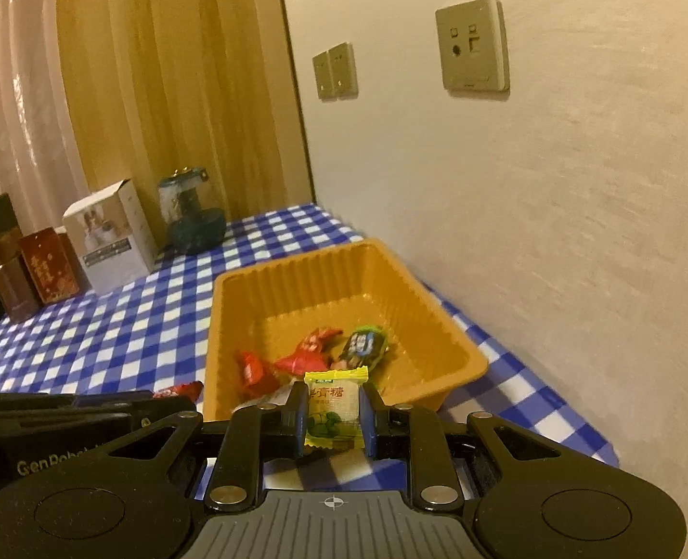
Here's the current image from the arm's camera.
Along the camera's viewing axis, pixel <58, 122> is 1.120 meters out.
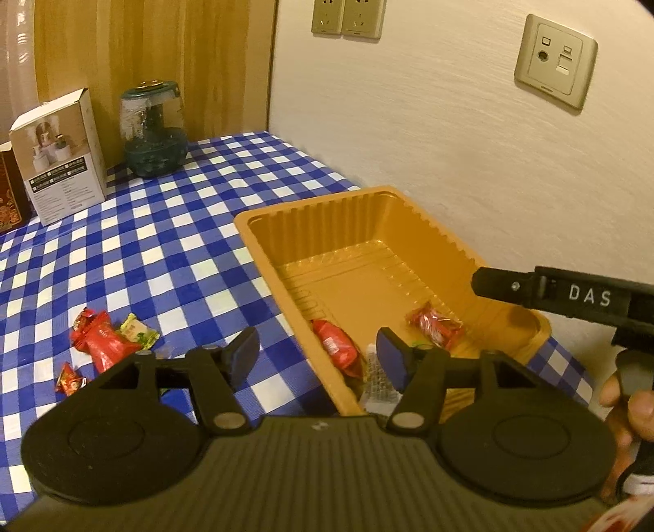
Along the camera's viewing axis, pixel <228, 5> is 0.437 meters out.
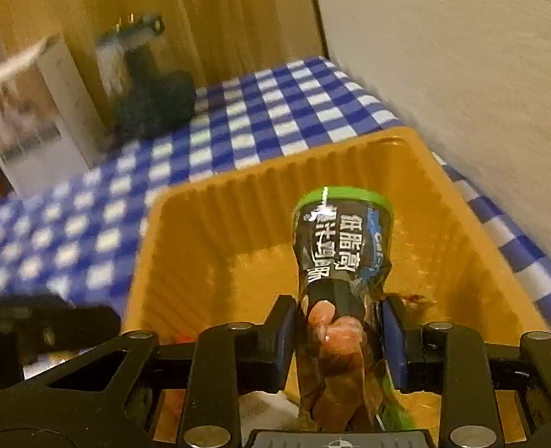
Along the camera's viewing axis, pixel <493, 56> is 0.271 meters out.
